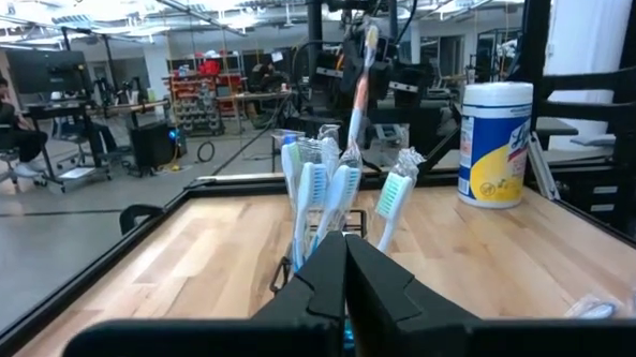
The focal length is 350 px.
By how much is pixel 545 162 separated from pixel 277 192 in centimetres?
57.9

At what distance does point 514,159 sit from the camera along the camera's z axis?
639 millimetres

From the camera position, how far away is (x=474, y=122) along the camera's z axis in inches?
25.41

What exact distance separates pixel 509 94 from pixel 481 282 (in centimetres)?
34.4

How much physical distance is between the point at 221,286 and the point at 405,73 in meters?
0.443

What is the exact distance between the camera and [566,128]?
1010mm

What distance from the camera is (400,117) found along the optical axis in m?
1.160

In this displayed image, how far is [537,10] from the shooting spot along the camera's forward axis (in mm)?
654

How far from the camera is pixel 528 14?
2.167 feet

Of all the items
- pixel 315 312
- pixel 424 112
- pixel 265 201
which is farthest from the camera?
pixel 424 112

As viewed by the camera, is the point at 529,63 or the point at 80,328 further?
the point at 529,63

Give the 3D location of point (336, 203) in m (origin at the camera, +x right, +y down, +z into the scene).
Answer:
(0.012, 0.017, 0.235)

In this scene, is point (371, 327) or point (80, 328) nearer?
point (371, 327)

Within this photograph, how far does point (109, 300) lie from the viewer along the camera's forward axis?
0.453m

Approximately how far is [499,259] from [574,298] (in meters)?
0.102

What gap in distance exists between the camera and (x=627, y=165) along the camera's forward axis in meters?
0.820

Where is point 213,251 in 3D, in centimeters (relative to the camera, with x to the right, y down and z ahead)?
(-17.2, 12.1, 56.7)
